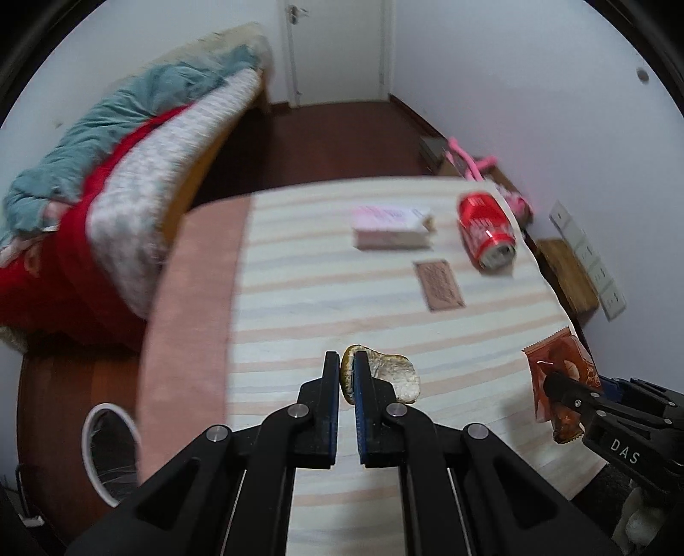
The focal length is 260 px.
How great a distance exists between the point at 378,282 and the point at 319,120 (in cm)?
195.5

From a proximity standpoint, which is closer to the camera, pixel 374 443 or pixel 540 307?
pixel 374 443

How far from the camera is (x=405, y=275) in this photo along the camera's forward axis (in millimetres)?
329

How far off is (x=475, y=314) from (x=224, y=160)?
170.0 cm

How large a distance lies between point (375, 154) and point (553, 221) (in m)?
1.044

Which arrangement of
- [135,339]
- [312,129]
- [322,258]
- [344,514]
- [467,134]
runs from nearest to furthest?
[344,514] < [322,258] < [135,339] < [467,134] < [312,129]

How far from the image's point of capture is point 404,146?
4.810ft

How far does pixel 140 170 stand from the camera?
0.484 metres

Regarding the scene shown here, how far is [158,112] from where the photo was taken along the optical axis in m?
0.825

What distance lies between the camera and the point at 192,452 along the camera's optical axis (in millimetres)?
51

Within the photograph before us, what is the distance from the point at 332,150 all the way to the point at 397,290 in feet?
4.577

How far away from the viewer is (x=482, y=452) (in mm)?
53

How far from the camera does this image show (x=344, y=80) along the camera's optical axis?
6.084 feet

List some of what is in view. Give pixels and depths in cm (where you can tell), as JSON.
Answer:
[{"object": "peel", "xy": [395, 377]}, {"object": "bin", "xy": [92, 432]}, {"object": "cream cloth", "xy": [321, 299], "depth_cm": 31.1}, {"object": "brown card", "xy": [439, 285], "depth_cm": 31.9}]

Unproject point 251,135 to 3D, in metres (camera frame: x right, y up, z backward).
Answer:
(-0.696, 1.163, -1.644)

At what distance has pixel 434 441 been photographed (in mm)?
60

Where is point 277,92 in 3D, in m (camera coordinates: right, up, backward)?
(-0.609, 1.799, -1.845)

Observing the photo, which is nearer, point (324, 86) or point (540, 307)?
point (540, 307)
